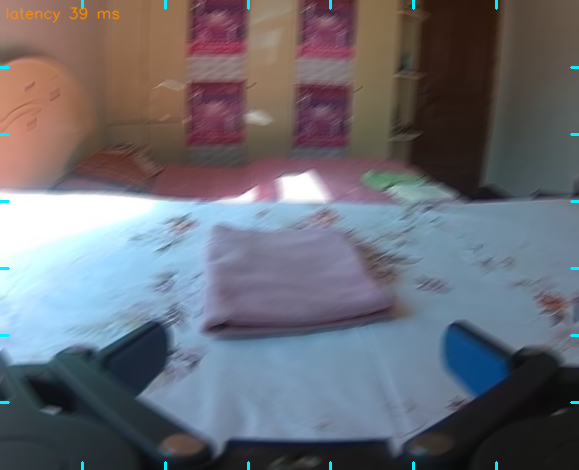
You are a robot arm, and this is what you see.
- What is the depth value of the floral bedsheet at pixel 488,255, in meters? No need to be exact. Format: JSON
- {"result_m": 0.7}
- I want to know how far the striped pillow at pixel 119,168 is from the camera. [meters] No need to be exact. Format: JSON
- {"result_m": 2.0}
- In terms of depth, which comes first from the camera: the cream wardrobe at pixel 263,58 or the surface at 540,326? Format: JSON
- {"result": "surface at 540,326"}
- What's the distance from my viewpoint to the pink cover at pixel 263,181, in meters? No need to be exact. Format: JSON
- {"result_m": 2.0}
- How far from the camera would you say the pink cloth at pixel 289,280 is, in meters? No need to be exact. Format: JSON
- {"result_m": 0.6}
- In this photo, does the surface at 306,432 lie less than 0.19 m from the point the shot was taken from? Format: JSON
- {"result": false}
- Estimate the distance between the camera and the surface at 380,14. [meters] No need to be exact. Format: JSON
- {"result_m": 2.6}
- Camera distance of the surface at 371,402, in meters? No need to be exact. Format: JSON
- {"result_m": 0.4}
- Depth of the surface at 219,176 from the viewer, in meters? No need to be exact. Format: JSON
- {"result_m": 2.2}
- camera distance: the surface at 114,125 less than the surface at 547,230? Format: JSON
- {"result": false}
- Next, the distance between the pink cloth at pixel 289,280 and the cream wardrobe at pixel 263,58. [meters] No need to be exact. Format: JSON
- {"result_m": 2.5}
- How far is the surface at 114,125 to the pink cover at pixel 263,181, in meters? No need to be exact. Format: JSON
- {"result_m": 1.4}
